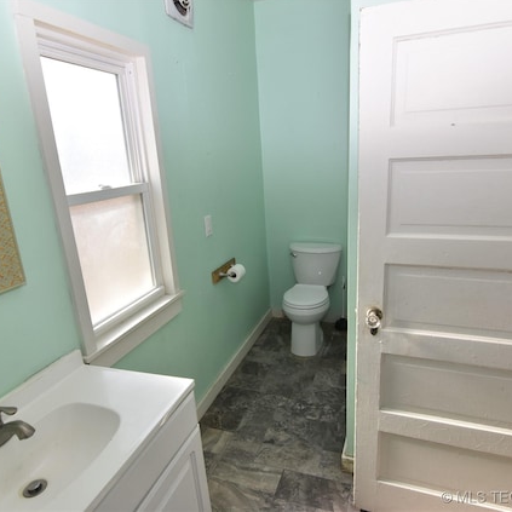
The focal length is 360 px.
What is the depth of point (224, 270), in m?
2.262
